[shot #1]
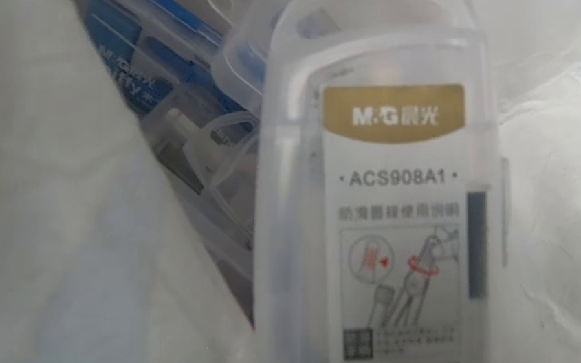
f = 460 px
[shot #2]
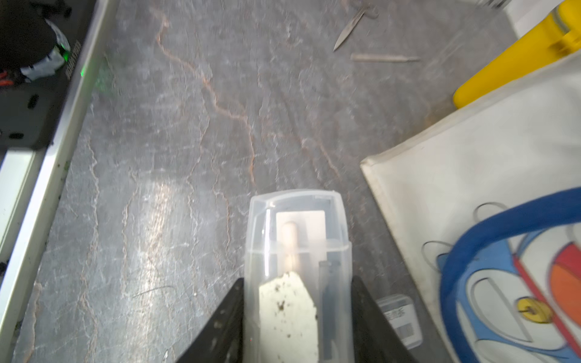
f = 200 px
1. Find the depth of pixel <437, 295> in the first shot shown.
About 7.6 cm.
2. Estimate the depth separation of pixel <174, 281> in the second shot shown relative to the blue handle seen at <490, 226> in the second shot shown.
Just about 5.3 cm.
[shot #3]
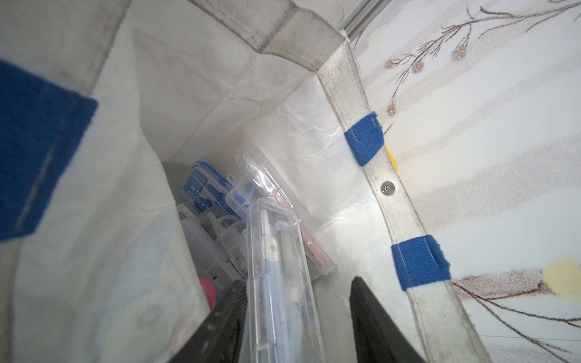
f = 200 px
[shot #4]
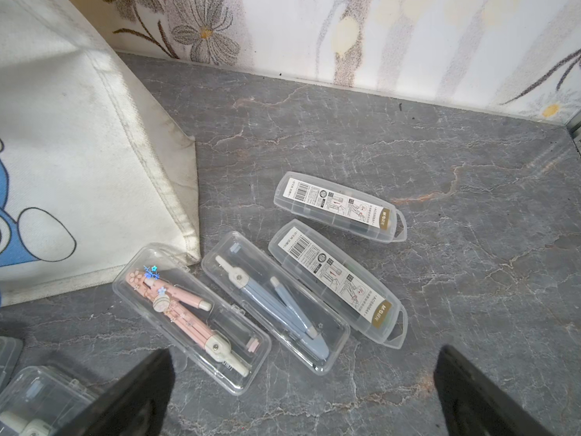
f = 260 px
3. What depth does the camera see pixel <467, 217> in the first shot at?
7.5 cm, roughly.
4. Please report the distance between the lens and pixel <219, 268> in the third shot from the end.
Pixel <219, 268> in the third shot from the end sits about 19.6 cm away.
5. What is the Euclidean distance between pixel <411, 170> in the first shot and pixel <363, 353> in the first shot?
roughly 2.9 cm
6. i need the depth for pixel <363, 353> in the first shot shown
Estimated at 7.8 cm.
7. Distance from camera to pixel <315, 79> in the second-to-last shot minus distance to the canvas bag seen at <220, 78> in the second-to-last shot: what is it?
It's 3.8 cm farther away.
